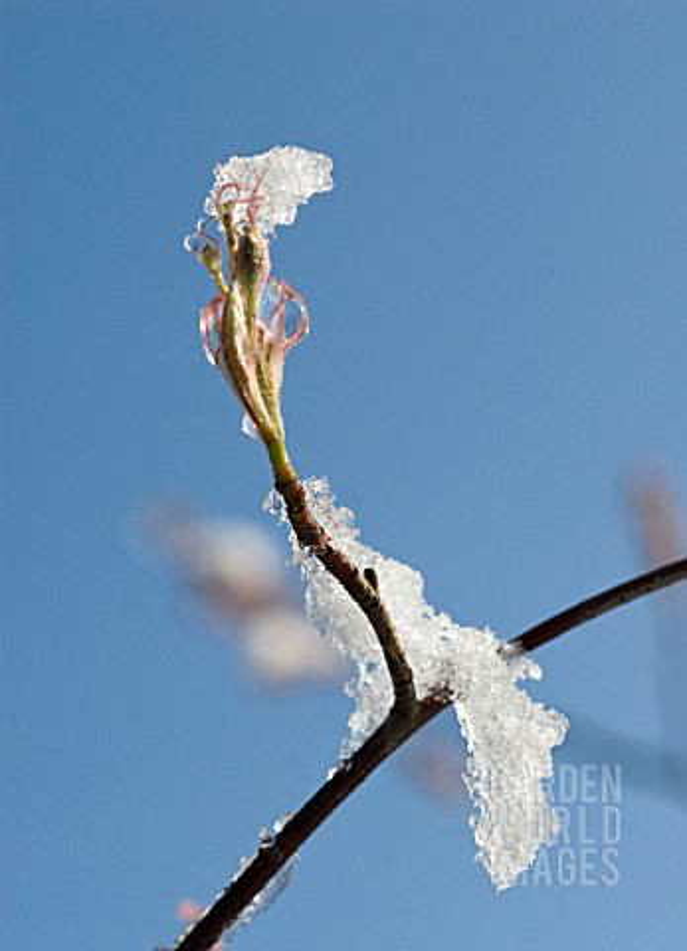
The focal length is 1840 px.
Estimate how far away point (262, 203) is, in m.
0.23
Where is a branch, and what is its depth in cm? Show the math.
Location: (349, 583)
Endpoints: (278, 464), (416, 708)
Apparent size = √((416 - 278)² + (708 - 464)²) = 280 px
Physical size ≈ 3.3 cm
Distance from the camera = focal length × physical size / apparent size = 1840 × 3.3 / 280 = 21.7 cm
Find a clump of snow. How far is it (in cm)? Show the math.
Location: (450, 666)
Endpoints: (276, 496), (553, 837)
Apparent size = √((553 - 276)² + (837 - 496)²) = 439 px
Physical size ≈ 5.8 cm
Distance from the camera = focal length × physical size / apparent size = 1840 × 5.8 / 439 = 24.3 cm
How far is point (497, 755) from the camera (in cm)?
24.2
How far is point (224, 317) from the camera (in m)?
0.23
